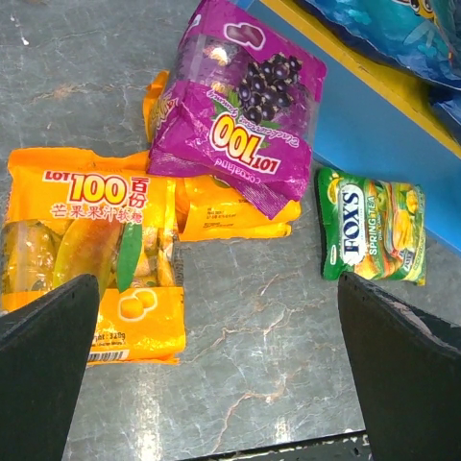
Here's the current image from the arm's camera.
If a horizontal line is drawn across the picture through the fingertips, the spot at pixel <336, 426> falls below it.
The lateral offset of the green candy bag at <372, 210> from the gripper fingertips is 7.4 inches to the right.
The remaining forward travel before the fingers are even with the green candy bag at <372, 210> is 10.2 inches.
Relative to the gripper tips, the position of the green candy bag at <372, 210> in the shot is higher.
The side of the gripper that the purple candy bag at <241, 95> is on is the right.
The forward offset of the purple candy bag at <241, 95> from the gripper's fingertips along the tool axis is 8.5 inches.
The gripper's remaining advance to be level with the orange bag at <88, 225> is 4.5 inches.
